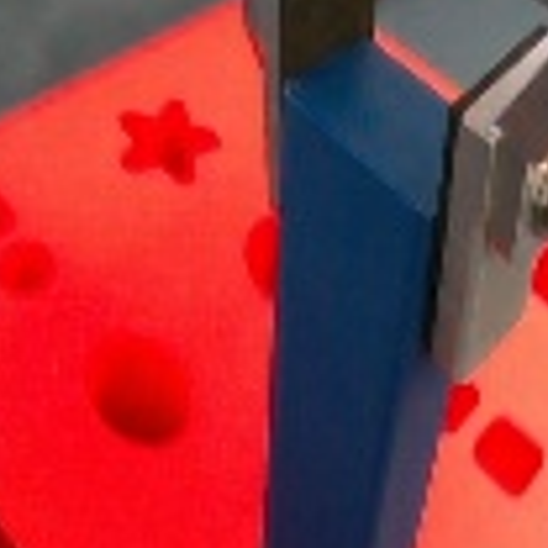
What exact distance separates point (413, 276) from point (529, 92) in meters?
0.027

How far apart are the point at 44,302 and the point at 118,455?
5.1 centimetres

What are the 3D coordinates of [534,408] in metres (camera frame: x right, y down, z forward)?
(0.081, 0.031, 0.251)

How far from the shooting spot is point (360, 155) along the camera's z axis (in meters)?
0.127

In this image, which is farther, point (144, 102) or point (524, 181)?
point (144, 102)

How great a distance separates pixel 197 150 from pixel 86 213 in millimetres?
53

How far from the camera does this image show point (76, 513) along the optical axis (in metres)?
0.215

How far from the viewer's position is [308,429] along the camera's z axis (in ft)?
0.531

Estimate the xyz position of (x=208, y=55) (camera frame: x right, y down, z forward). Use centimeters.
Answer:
(-2.6, -6.5, 34.3)

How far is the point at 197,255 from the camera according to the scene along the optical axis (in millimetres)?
277

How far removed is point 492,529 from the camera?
22.3 centimetres

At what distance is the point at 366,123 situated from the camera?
13.1cm

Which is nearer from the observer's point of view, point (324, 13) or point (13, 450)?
point (324, 13)

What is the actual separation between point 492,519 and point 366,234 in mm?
119

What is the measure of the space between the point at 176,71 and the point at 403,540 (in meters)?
0.204

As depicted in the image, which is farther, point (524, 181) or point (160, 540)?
point (160, 540)

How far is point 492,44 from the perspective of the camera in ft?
1.576

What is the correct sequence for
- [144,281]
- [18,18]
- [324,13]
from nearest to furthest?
[324,13] → [144,281] → [18,18]

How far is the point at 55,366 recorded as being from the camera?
243 millimetres

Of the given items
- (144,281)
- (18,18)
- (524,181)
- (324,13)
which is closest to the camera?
(524,181)

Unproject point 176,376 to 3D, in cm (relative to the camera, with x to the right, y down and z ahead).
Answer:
(-2.9, 2.3, 24.9)

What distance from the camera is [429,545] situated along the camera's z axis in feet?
0.715
